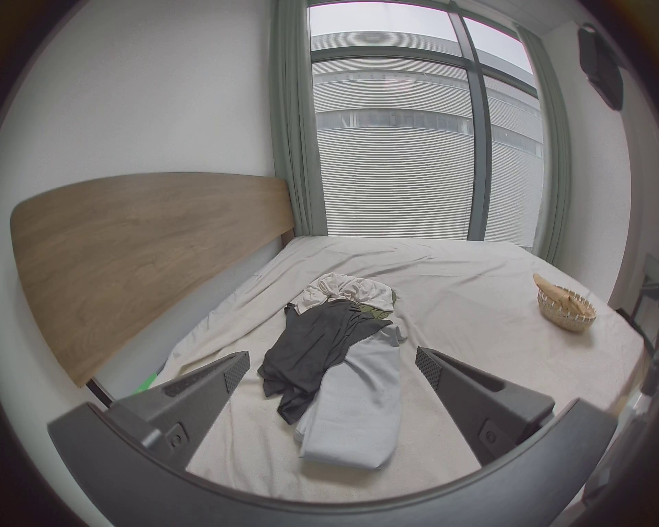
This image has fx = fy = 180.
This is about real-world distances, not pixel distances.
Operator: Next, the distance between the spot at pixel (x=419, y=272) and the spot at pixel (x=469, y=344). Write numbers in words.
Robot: four hundred twenty-eight millimetres
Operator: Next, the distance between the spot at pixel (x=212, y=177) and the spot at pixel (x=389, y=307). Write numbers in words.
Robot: eight hundred twenty-two millimetres
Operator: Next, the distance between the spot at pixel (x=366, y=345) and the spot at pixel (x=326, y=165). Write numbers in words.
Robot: one thousand three hundred eighty-eight millimetres
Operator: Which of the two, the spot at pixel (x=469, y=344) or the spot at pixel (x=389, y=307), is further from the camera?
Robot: the spot at pixel (x=389, y=307)
